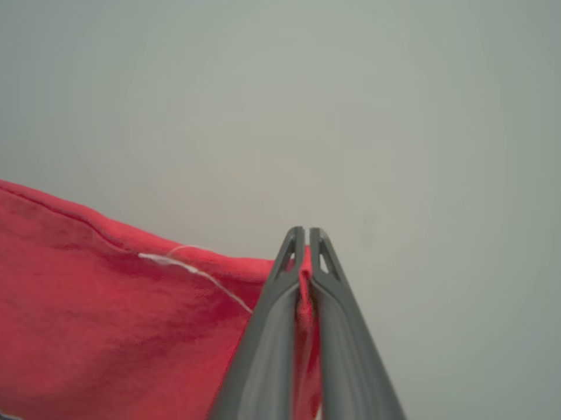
**Question:** The spot at (345, 62) is how far from the camera?
**Answer:** Around 32.5cm.

**Question:** Tell me how far into the scene the spot at (335, 114) sits, measured from the camera.
**Answer:** About 33.2cm.

**Question:** In this picture, how far from the camera is the spot at (243, 100)?
**Answer:** The spot at (243, 100) sits about 35.0cm away.

**Question:** In this picture, how far from the camera is the spot at (518, 259)?
**Answer:** 30.4cm.

**Question:** Please give distance of the spot at (335, 114) from the spot at (155, 40).
**Answer:** It comes to 24.1cm.

